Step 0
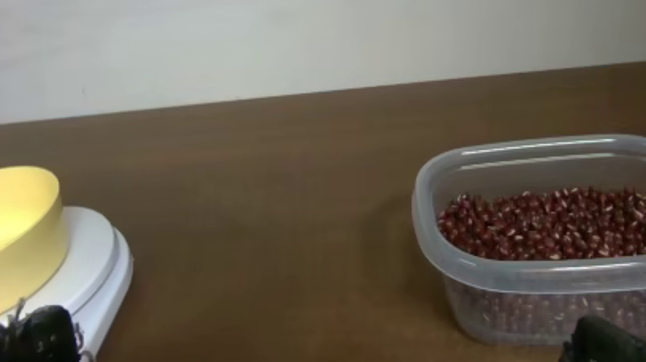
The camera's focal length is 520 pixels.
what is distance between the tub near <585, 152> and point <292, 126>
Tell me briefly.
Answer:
I'd say 0.307 m.
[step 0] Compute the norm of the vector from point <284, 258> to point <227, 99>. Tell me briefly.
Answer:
The distance is about 0.317 m.
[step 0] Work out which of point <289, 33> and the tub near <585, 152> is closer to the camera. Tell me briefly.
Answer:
Should be the tub near <585, 152>.
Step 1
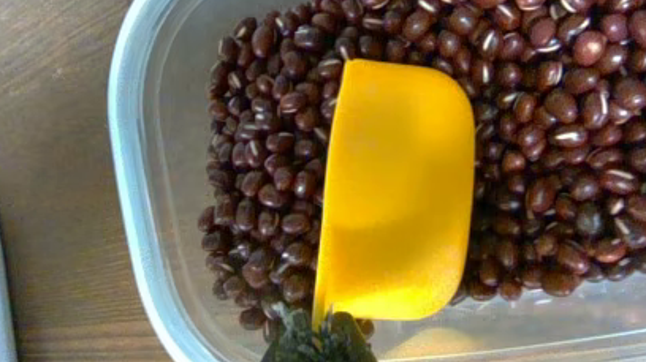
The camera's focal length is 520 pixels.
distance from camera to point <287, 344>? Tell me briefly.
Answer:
Around 0.079 m.
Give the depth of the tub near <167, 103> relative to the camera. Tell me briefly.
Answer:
Its depth is about 0.145 m.
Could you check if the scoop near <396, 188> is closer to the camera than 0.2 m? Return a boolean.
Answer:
true
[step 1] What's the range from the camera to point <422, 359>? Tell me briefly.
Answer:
Approximately 0.103 m.
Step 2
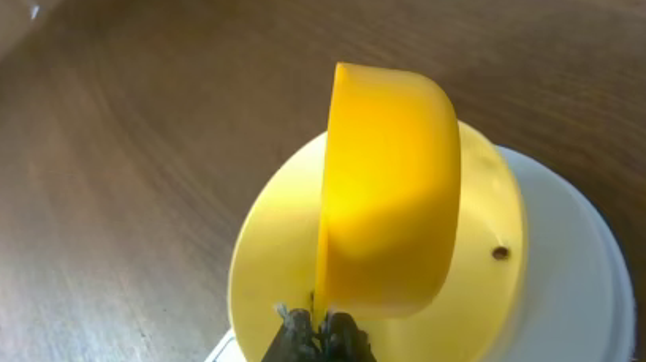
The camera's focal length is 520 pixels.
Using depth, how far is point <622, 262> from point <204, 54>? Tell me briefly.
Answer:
Straight line: 0.400 m.
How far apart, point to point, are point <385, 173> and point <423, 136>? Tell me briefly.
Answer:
0.012 m or so.
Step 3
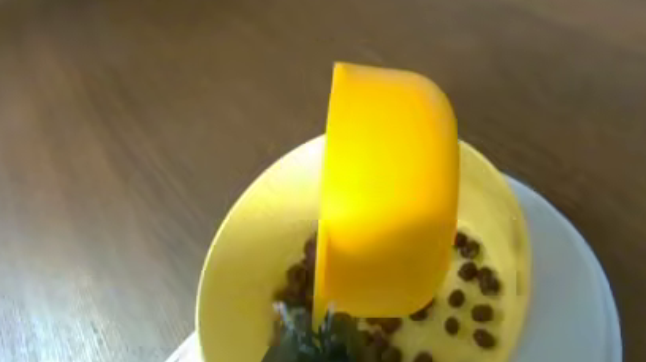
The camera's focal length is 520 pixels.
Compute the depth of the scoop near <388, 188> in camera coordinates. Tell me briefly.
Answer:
I'd estimate 0.106 m.
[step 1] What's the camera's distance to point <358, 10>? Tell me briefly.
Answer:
Close to 0.136 m.
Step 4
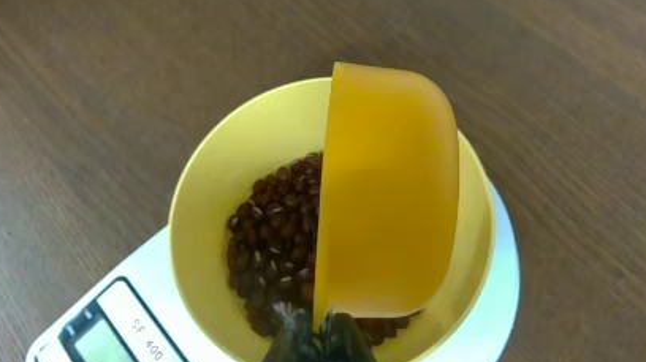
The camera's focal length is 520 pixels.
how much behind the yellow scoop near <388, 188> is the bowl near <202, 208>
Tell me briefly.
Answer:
Something like 0.102 m.
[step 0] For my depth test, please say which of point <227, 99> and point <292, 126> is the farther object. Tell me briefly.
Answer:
Point <227, 99> is the more distant one.
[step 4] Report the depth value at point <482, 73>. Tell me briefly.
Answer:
0.312 m from the camera.
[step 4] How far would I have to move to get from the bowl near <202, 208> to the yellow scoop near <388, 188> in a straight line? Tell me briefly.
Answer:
0.120 m
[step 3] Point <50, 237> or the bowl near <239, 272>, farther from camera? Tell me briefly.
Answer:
I think point <50, 237>.
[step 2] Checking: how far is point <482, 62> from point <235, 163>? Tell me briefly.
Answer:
Around 0.189 m.
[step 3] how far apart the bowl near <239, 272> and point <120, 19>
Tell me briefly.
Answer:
Roughly 0.440 m.
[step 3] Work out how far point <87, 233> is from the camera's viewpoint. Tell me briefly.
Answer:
Approximately 0.376 m.
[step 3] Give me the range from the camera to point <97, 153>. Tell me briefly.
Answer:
0.425 m from the camera.
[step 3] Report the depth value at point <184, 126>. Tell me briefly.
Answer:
Depth: 0.399 m.
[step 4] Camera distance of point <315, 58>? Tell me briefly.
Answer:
It's 0.325 m away.
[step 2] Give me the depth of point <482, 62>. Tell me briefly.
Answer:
The depth is 0.316 m.
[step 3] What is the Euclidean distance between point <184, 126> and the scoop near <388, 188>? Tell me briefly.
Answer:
Around 0.320 m, point to point.
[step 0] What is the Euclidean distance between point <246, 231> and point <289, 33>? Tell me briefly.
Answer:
Close to 0.275 m.
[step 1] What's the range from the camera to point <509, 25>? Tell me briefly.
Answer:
0.119 m.
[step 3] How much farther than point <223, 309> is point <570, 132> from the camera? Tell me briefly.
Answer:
Around 0.066 m deeper.
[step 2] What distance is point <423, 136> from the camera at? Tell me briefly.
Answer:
The depth is 0.111 m.
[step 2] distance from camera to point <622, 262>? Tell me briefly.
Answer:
About 0.204 m from the camera.
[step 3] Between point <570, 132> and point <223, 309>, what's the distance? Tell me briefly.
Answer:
roughly 0.194 m
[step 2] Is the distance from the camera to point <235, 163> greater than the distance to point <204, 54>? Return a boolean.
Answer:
false
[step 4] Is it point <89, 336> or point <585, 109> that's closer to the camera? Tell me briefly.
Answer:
Point <89, 336> is nearer.
